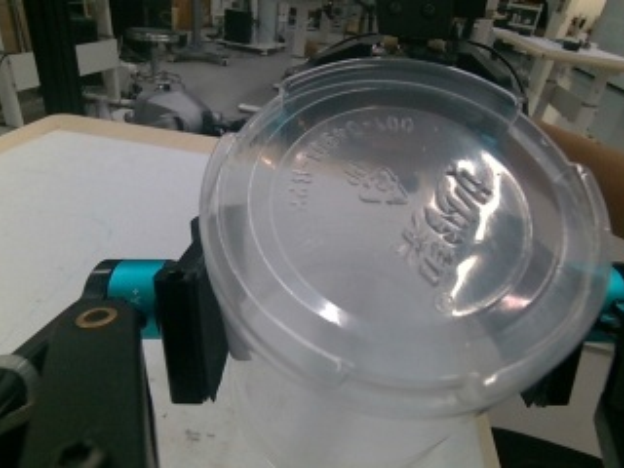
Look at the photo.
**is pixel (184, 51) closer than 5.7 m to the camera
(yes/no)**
Yes

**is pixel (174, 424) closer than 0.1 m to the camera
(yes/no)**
No

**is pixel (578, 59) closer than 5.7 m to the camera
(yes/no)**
Yes

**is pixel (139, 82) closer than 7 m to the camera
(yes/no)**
Yes

